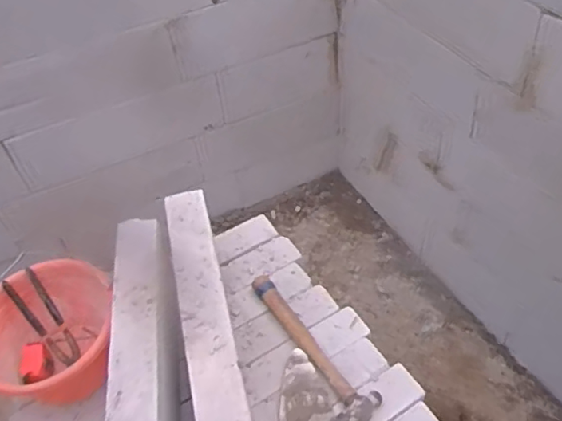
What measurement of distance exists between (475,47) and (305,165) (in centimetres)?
86.3

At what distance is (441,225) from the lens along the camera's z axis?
1646mm

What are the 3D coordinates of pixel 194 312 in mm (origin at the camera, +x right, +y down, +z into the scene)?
(-133, 156, 885)

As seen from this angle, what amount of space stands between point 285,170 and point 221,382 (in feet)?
3.99

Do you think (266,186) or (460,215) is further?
(266,186)

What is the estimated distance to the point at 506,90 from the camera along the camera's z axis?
1.18 meters

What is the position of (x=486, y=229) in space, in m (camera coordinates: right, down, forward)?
(0.553, 0.051, 1.502)

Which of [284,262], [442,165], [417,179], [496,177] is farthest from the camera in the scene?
[417,179]

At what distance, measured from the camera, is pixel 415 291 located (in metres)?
1.75

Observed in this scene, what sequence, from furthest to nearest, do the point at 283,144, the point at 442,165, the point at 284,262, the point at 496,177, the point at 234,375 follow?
1. the point at 283,144
2. the point at 442,165
3. the point at 496,177
4. the point at 284,262
5. the point at 234,375

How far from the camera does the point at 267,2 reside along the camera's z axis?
1517mm

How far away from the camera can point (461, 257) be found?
64.69 inches

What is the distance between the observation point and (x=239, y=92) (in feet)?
5.52

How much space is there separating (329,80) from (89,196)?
811 mm

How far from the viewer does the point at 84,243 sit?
1728mm

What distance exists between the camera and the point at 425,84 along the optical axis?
142.6 centimetres

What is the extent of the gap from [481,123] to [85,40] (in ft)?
3.21

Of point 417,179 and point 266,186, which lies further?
point 266,186

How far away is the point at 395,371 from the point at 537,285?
1.956 ft

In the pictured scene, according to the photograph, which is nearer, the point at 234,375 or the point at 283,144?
the point at 234,375

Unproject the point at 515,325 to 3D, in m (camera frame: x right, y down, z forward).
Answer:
(0.634, 0.312, 1.516)

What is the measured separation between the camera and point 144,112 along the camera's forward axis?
61.85 inches

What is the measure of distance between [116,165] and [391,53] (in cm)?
83.8
